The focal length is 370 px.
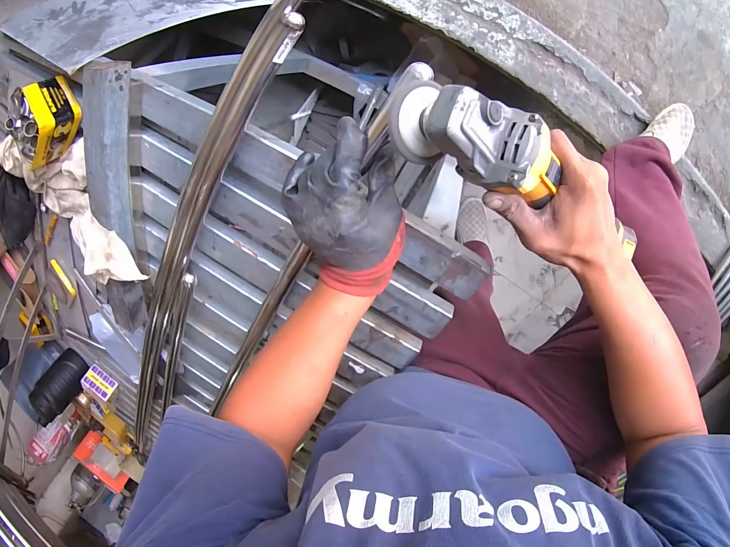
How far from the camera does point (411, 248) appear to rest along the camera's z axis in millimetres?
401

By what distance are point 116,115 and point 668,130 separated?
39.57 inches

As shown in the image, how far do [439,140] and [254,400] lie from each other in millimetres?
296

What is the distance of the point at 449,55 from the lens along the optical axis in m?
0.85

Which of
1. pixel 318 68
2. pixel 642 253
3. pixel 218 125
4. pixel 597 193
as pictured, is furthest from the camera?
pixel 318 68

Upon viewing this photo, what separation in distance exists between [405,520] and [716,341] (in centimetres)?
43.2

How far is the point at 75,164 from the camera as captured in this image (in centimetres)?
43.5

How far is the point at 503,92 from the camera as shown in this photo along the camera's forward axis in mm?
994

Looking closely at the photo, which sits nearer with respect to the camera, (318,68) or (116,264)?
(116,264)

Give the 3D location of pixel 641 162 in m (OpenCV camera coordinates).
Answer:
(0.551, -0.230, 0.554)

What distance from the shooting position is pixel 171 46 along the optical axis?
3.143 ft

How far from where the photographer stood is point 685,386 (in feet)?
0.83

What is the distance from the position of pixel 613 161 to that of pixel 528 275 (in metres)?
0.77

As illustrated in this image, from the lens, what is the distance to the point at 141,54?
2.568ft

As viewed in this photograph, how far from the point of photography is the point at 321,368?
373 mm

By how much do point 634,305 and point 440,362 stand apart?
0.32 m

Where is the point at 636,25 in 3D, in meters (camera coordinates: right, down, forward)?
(0.662, -0.628, 0.554)

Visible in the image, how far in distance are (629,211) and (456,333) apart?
0.38 m

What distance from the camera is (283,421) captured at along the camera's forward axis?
1.152 feet

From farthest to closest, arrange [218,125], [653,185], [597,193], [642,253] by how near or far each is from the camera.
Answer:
[653,185], [642,253], [218,125], [597,193]

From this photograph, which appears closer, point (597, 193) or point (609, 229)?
point (597, 193)

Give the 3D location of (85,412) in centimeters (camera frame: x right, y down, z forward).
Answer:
(-123.4, 59.2, 116.4)

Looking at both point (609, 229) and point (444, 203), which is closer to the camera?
point (609, 229)
